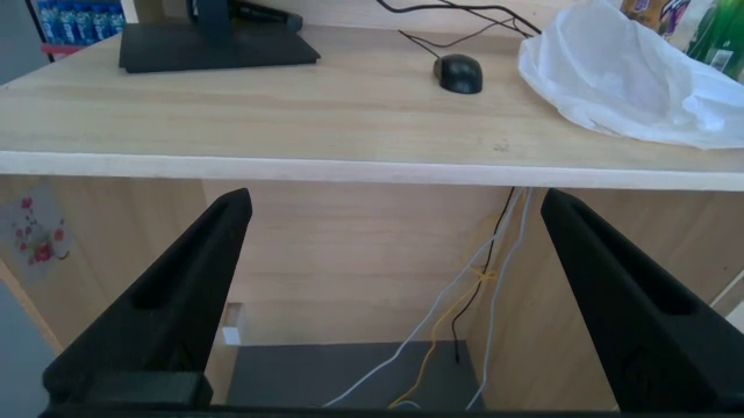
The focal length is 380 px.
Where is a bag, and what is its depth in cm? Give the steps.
Position in the image: (619, 80)
Edges: (542, 33), (730, 148)
Size in the image = sqrt((730 - 542)**2 + (148 - 33)**2) = 220 px
Physical size ~ 21.9 cm
Depth = focal length * physical size / size in the image = 380 * 21.9 / 220 = 37.8 cm
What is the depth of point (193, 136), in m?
0.308
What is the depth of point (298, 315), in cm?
114.2
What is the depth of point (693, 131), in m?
0.321
